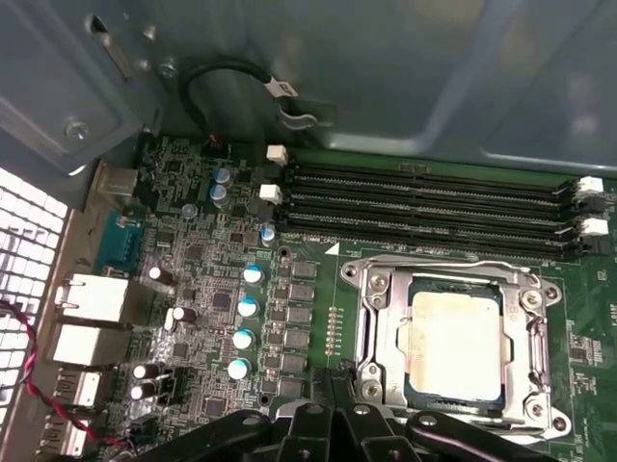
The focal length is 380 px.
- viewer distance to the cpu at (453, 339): 16.6 cm
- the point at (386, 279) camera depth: 17.7 cm
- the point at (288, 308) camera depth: 17.3 cm
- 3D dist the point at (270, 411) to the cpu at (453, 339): 8.6 cm
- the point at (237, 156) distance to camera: 20.1 cm
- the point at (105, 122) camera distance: 13.4 cm
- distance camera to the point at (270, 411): 16.6 cm
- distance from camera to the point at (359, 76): 15.2 cm
